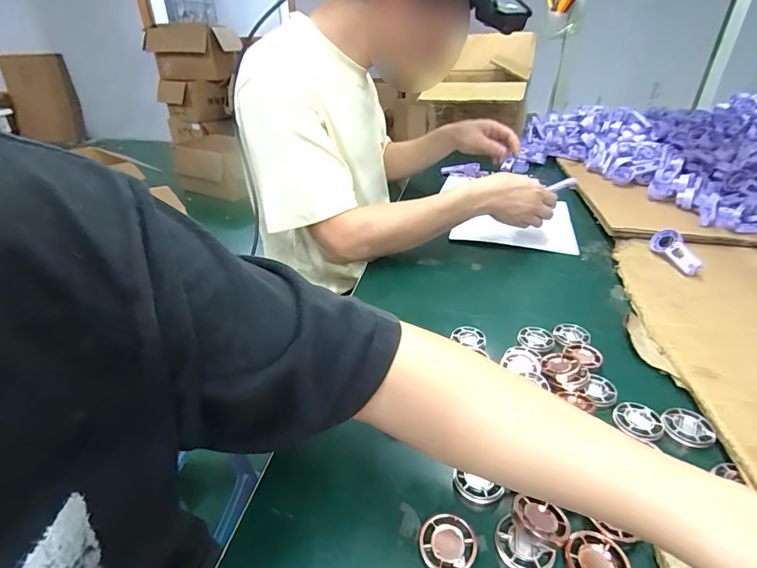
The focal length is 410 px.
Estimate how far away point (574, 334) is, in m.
0.473
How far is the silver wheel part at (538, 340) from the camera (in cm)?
47.3
